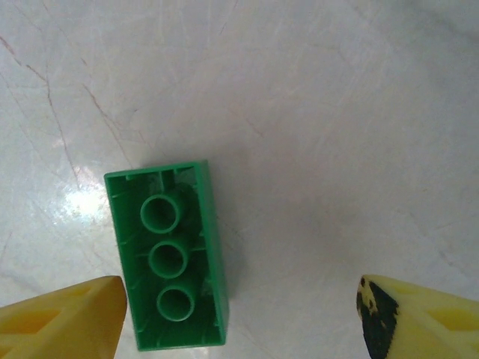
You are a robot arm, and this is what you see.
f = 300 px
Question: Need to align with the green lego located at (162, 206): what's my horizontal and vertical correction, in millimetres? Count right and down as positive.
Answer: [-29, -16]

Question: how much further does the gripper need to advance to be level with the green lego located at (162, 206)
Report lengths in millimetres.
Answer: 25

